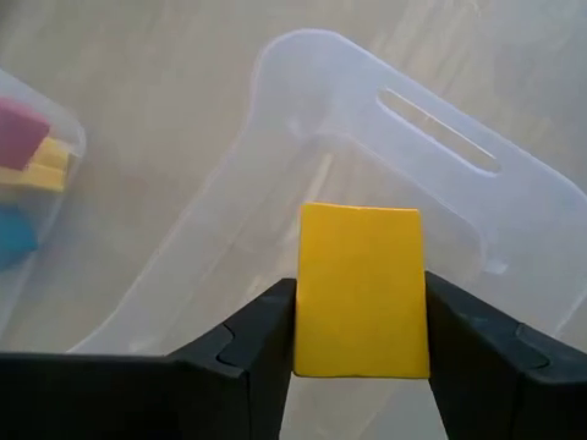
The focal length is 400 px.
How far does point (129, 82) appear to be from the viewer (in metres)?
0.244

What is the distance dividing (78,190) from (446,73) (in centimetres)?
22.5

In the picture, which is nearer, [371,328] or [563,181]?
[371,328]

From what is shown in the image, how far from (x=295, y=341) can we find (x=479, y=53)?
0.651ft

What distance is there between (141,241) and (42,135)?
0.075m

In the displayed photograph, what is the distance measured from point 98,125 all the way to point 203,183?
0.257 feet

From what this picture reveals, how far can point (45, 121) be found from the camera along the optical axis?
212mm

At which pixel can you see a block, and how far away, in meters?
[358,290], 0.090 meters

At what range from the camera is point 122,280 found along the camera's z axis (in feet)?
0.765

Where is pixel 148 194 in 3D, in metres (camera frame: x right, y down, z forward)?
(-0.085, -0.015, 0.236)

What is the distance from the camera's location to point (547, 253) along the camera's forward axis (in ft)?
0.650

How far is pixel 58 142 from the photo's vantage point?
0.766 ft

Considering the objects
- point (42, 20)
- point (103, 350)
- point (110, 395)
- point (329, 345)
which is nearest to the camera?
point (110, 395)

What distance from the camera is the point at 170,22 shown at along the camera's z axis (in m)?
0.242

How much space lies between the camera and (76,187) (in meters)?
0.244

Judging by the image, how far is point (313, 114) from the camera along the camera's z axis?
0.224 meters

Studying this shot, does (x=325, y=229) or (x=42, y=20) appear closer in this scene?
(x=325, y=229)

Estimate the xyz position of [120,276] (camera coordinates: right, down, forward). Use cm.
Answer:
(-10.1, 3.3, 23.4)
